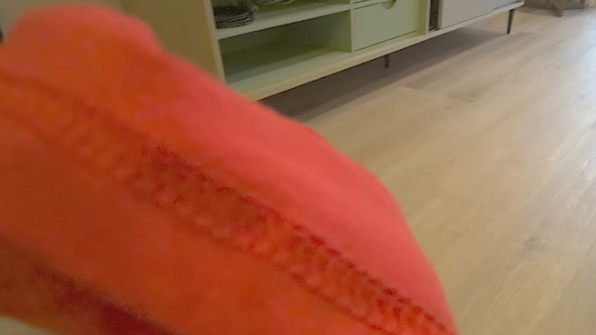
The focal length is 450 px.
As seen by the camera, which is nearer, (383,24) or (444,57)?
(383,24)

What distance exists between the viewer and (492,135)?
4.495 ft

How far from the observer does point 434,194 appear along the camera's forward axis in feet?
3.60

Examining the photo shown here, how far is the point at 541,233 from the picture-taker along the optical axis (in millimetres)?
922

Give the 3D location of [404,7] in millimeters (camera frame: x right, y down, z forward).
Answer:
(410, -614, 1723)

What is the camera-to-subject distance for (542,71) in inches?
74.97

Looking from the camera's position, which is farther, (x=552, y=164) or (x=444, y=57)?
(x=444, y=57)

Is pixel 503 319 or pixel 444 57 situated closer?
pixel 503 319

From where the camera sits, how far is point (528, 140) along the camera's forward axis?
4.353 feet

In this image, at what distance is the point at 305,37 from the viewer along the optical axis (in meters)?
1.74

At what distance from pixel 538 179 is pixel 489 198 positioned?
180 mm

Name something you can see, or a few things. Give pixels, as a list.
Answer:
- red cloth [180, 221]

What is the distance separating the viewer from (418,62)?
7.003ft

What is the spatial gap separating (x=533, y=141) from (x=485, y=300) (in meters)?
0.74

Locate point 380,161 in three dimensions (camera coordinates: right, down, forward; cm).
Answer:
(23.8, -1.6, 128.0)

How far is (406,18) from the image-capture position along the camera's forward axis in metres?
1.77

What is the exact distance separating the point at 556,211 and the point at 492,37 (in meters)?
1.79

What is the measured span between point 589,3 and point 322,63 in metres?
2.75
